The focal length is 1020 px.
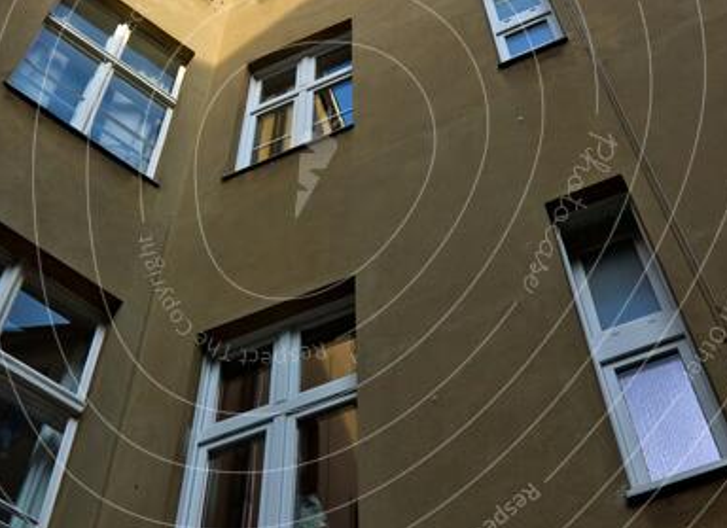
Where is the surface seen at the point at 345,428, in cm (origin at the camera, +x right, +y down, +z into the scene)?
(-14, 127, 796)

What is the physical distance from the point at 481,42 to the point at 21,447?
601cm

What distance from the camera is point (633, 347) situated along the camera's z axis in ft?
23.5

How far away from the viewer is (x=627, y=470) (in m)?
6.43

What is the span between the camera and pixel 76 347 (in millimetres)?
9141

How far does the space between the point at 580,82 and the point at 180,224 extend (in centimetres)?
428

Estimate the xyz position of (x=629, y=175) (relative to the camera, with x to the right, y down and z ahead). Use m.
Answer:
(2.10, -0.71, 8.13)

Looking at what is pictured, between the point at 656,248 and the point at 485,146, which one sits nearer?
the point at 656,248

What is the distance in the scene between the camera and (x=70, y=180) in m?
9.96

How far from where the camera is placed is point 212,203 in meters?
10.7

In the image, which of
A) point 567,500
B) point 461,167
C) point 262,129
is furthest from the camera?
point 262,129

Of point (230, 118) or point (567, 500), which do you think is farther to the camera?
point (230, 118)

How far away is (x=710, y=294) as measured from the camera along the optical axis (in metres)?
6.97

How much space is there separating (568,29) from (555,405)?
4.60 metres

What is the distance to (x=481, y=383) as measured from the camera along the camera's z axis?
7.33m

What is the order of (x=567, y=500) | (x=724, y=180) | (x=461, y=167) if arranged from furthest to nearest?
(x=461, y=167)
(x=724, y=180)
(x=567, y=500)

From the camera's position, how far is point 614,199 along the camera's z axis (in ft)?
27.1

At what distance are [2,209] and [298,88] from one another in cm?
427

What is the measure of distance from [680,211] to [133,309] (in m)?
4.96

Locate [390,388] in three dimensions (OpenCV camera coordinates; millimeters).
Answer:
(203, 942, 7776)

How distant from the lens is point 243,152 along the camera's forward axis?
1152 centimetres

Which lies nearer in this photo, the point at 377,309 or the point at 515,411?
the point at 515,411

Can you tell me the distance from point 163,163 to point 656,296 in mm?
5900
